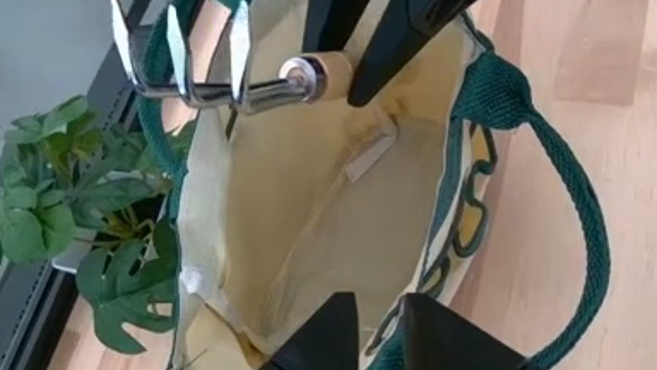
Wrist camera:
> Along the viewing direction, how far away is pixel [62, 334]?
About 39.2 cm from the camera.
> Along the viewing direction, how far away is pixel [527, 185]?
About 33.7 cm from the camera.
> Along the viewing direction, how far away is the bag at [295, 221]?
About 35.2 cm from the camera.
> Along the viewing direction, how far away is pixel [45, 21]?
About 197.5 cm from the camera.
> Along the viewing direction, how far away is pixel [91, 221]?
About 27.7 cm from the camera.
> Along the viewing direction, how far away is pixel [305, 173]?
About 34.3 cm from the camera.
